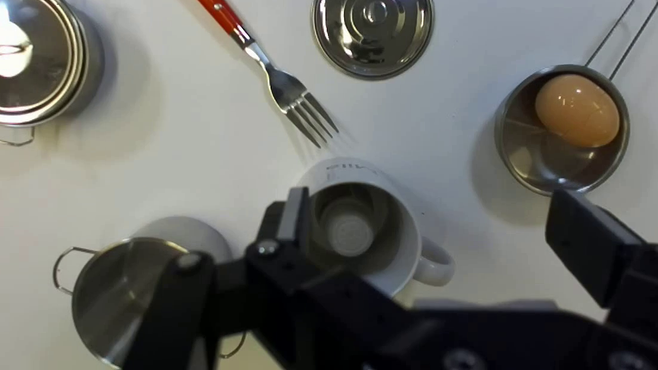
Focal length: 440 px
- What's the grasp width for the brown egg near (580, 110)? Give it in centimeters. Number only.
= 6
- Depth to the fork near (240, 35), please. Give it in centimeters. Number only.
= 32
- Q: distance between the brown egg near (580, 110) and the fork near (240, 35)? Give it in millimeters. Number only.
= 251
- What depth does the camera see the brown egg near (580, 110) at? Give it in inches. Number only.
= 12
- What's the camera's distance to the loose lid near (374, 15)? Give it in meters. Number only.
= 0.33
